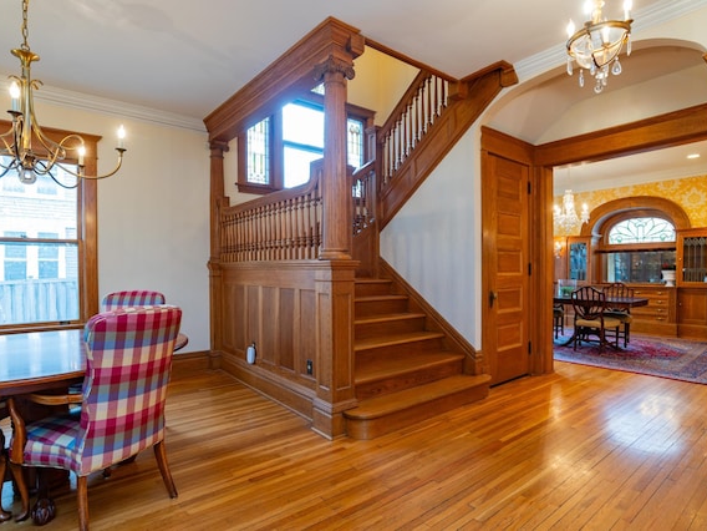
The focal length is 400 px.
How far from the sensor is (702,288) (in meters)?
7.02

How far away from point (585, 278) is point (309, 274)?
301 inches

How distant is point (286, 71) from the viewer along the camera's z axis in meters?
3.39

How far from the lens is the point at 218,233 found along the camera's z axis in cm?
489

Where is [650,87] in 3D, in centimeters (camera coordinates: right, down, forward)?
(280, -167, 367)

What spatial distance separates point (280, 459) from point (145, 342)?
1275mm

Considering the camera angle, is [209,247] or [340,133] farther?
[209,247]

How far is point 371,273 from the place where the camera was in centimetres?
491

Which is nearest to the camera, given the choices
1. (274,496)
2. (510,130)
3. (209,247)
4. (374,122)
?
(274,496)

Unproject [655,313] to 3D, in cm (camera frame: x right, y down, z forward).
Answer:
(584, 93, 754)

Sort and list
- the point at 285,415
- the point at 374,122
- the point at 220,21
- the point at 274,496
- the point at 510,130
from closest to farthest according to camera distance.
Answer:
the point at 274,496
the point at 220,21
the point at 285,415
the point at 510,130
the point at 374,122

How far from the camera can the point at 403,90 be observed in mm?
6156

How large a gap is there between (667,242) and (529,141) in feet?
18.2

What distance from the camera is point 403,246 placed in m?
4.58

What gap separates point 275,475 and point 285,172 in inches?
159

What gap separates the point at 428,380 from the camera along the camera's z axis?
3.62 meters

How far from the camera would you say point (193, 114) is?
4.63 metres

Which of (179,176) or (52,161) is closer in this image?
(52,161)

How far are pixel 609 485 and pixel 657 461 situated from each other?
1.85ft

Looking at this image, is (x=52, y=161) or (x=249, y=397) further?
(x=249, y=397)

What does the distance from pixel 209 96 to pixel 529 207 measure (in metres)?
3.68

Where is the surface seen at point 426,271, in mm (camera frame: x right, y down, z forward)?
(795, 62, 4300)

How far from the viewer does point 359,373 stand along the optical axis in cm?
338
